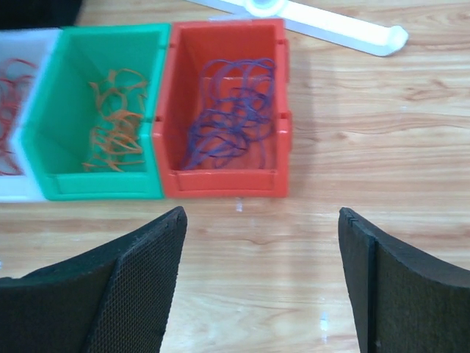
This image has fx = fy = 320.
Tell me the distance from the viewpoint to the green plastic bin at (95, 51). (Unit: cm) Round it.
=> Estimated at 35 cm.
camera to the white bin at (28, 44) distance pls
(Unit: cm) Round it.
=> Close to 35 cm.
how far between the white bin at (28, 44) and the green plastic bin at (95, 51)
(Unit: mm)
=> Estimated: 71 mm.
